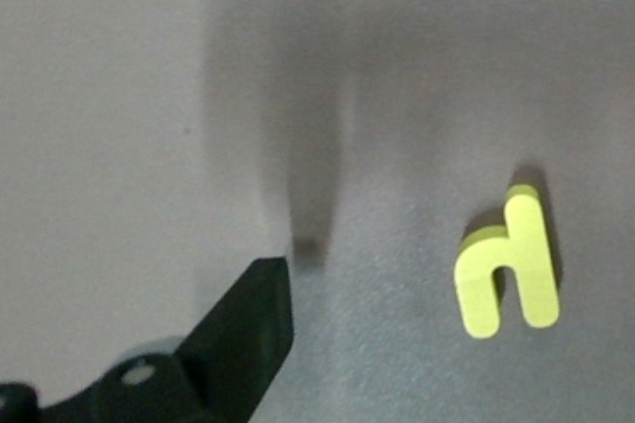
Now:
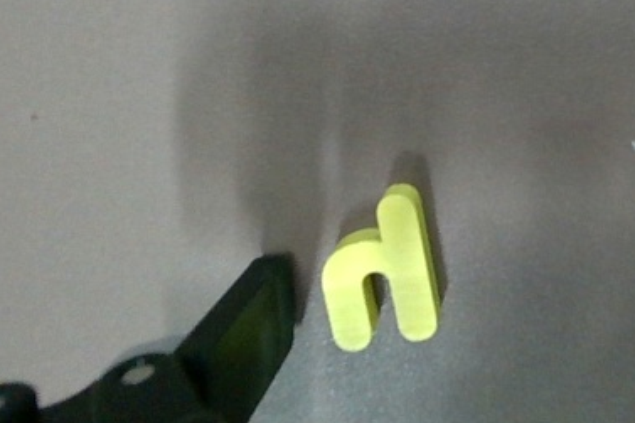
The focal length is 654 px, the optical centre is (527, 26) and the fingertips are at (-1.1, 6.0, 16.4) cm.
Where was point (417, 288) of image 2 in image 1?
[539, 280]
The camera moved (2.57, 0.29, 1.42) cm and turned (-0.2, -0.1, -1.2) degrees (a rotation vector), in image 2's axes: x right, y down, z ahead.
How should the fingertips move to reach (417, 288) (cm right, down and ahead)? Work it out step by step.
Same point in image 1: (539, 280)
Lens distortion: small
Without the rotation = (539, 280) rotated by (0.2, 0.1, 1.2) degrees = (535, 278)
Disparity in x = 535 − 417 = 118 px
Pixels from centre = 535 − 527 = 8 px
Depth = (focal length × move right − pixels from centre × move ahead) ÷ disparity = (654 × 2.57 − 8 × 1.42) ÷ 118 = (1680.78 − 11.36) ÷ 118 = 1669.42 ÷ 118 = 14.1 cm
Right of the camera = (x − centre x) × depth ÷ focal length = (417 − 527) × 14.1 ÷ 654 = -2.4 cm
Down from the camera = (y − centre y) × depth ÷ focal length = (288 − 26) × 14.1 ÷ 654 = 5.6 cm
From the fingertips = (right, down, depth) − fingertips = (-2.4, 5.6, 14.1) − (-1.1, 6.0, 16.4) = (-1.3, -0.4, -2.3) cm
Is that point where the fingertips would close? yes
